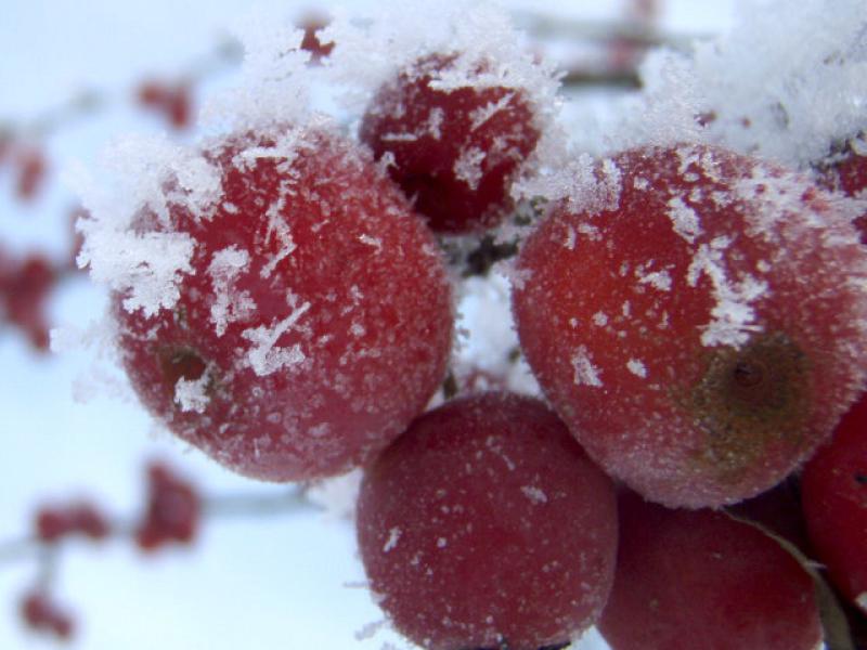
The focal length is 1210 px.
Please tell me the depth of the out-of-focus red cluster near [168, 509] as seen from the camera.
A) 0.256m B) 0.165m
A
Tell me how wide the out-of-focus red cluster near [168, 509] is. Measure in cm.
1.6cm
